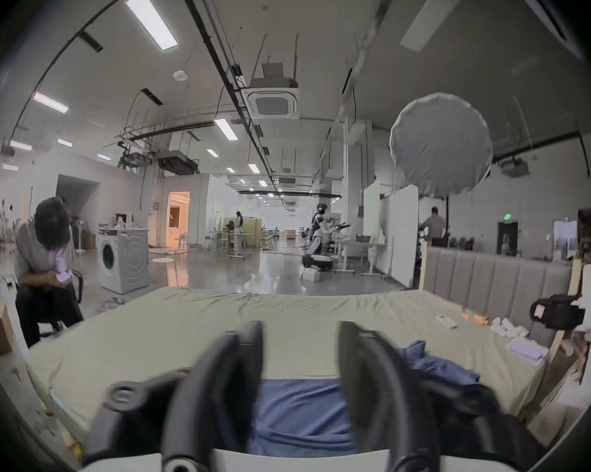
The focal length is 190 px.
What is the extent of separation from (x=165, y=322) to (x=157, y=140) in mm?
8031

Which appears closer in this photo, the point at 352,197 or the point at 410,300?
the point at 410,300

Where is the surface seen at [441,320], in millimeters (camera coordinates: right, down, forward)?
(749, 434, 743)

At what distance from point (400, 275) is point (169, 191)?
8.270 m

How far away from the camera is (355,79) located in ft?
10.435

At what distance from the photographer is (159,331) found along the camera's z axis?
1.989ft

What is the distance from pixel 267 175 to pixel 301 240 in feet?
10.209

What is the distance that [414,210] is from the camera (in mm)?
2777

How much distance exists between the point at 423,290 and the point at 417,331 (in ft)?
2.413

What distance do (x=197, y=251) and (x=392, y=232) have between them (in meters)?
6.044

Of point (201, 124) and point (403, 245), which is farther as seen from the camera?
point (201, 124)

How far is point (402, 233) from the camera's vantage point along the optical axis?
3.210 m

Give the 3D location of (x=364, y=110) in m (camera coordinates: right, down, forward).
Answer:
(2.270, -4.238, 5.361)

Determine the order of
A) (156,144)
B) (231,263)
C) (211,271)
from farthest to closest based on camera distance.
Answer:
(156,144), (231,263), (211,271)

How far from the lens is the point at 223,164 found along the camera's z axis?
762.5 centimetres

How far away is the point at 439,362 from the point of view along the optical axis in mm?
445

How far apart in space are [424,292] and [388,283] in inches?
92.08

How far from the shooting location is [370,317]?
900 mm

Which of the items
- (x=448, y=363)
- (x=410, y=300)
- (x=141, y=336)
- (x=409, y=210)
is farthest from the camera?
(x=409, y=210)

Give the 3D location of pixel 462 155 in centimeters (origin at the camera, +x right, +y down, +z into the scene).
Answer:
(122.1, -60.6, 99.2)

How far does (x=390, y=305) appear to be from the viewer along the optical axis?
3.420ft

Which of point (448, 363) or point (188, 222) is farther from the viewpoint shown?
point (188, 222)

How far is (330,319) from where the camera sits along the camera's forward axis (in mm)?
886
